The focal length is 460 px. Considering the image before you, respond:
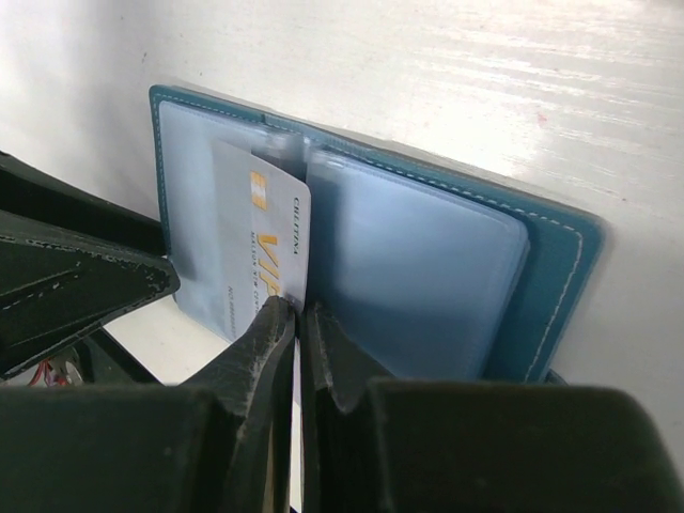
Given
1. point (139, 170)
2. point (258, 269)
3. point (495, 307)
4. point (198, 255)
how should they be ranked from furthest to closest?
point (139, 170)
point (198, 255)
point (258, 269)
point (495, 307)

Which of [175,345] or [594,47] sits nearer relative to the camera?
[594,47]

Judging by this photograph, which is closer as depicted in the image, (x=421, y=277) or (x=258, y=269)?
(x=421, y=277)

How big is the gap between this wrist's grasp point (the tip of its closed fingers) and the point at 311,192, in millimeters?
40

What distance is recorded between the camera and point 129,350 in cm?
29.4

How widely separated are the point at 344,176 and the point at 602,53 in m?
0.062

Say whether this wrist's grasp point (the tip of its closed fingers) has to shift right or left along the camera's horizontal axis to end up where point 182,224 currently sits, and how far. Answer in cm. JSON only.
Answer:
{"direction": "left", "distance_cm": 5.0}

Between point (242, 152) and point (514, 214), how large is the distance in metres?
0.082

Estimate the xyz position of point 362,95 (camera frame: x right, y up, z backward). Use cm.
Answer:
(0.5, 4.4, -12.6)

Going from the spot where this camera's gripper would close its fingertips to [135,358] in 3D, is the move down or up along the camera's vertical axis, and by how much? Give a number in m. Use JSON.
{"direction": "down", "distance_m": 0.052}

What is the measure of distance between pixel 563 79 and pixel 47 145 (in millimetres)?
286

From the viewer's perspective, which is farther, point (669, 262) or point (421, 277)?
point (421, 277)

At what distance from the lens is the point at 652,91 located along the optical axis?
89 millimetres

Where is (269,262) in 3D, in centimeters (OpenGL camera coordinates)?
(-2.4, -0.2, -15.0)

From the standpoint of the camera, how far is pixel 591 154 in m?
0.098

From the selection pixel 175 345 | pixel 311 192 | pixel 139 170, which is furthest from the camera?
pixel 175 345

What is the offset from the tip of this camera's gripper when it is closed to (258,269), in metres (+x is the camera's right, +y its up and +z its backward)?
(-0.015, 0.013, -0.007)

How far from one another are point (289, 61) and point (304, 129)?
2.1cm

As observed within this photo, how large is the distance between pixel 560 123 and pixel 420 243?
0.130 feet

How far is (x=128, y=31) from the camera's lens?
7.09 inches

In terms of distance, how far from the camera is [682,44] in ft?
0.276

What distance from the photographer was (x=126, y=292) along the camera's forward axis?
177 mm

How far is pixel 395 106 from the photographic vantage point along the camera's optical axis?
12.1cm

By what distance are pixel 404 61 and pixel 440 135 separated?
0.80 inches

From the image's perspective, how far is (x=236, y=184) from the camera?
0.490 ft

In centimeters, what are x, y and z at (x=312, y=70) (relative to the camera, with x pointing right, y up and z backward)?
(-0.9, 5.4, -13.3)

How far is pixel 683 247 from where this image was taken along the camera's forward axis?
9.4cm
